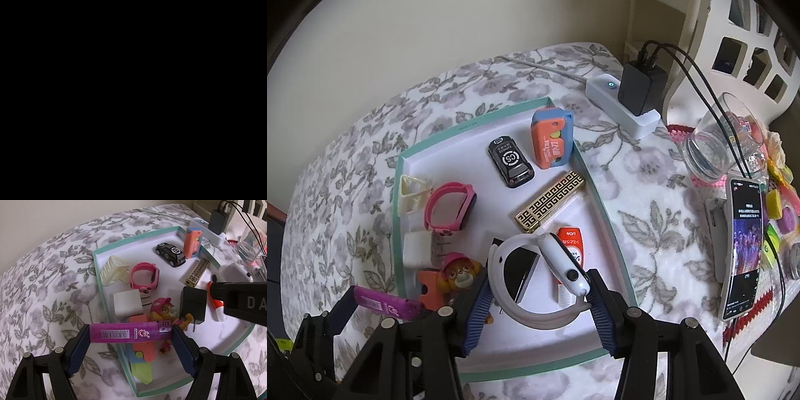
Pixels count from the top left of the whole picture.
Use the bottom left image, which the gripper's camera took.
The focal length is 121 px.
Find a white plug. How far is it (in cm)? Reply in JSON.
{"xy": [129, 305], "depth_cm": 17.8}
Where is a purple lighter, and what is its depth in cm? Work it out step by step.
Position in the image: (131, 333)
Edge pixels: (130, 322), (131, 343)
Apparent size = sqrt((131 - 130)^2 + (343 - 322)^2) = 21 px
Physical size: about 1.9 cm
Depth = focal length * physical size / apparent size = 121 * 1.9 / 21 = 10.9 cm
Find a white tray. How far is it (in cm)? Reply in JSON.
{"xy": [227, 336], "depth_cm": 14.8}
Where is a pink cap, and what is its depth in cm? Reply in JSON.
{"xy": [160, 302], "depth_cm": 16.2}
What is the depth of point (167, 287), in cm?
21.2
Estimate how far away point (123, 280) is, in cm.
23.3
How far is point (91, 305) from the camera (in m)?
0.222
